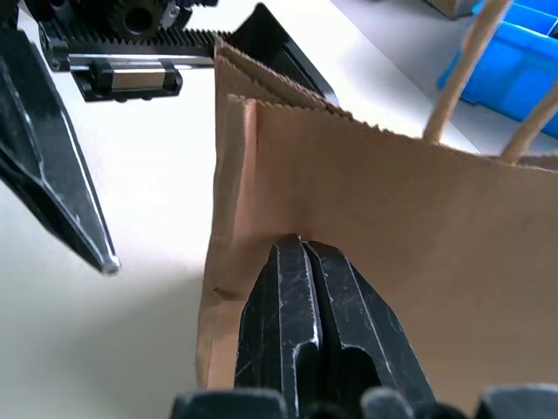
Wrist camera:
[INFO] the surface at (x=253, y=324) depth estimate: 6.4 centimeters
[INFO] depth to the surface at (x=315, y=207): 9.1 centimeters
[INFO] depth to the surface at (x=154, y=65): 11.6 centimeters
[INFO] the surface at (x=428, y=291) depth value: 10.3 centimeters
[INFO] distance the surface at (x=297, y=117) to the surface at (x=428, y=291): 6.5 centimeters
[INFO] depth reading for the surface at (x=297, y=117): 8.5 centimeters
[INFO] the surface at (x=327, y=155) z-depth: 9.0 centimeters
[INFO] the surface at (x=59, y=127) depth from viewpoint: 8.6 centimeters
